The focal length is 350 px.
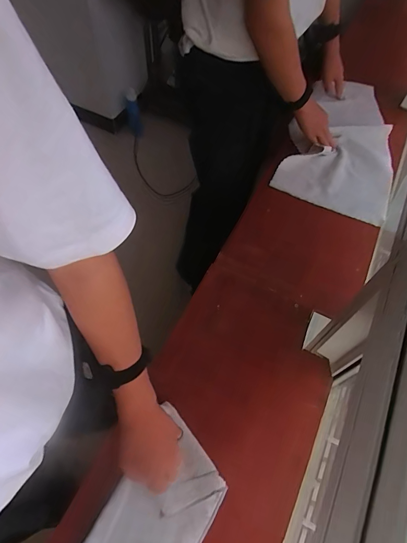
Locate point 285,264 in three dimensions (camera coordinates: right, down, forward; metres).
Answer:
(0.183, -0.016, 0.775)

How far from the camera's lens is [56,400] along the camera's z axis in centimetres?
31.5

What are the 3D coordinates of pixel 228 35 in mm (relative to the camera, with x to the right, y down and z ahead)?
(53, -495, 732)

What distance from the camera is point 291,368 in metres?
0.651

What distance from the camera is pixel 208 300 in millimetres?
727

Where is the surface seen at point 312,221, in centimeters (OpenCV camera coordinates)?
(26.6, -12.1, 84.9)

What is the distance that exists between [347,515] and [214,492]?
0.239 meters

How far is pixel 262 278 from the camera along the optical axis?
2.482 feet

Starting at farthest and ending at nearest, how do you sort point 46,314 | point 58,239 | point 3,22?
point 46,314
point 58,239
point 3,22

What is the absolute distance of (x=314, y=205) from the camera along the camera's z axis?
0.862m

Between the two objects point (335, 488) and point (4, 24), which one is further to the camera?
point (335, 488)

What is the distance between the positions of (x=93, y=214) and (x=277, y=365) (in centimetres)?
49.9

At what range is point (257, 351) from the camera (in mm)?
672

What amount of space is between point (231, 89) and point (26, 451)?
32.27 inches

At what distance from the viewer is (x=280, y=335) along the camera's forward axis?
692mm

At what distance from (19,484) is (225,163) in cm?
111.7

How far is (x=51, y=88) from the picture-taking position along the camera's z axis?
7.90 inches

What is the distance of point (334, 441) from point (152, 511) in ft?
1.083

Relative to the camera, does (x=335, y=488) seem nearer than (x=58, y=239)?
No

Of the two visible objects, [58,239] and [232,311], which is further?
[232,311]

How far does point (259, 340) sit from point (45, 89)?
0.577 meters

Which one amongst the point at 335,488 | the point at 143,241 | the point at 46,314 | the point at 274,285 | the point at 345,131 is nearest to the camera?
the point at 46,314

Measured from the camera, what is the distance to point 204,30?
750mm
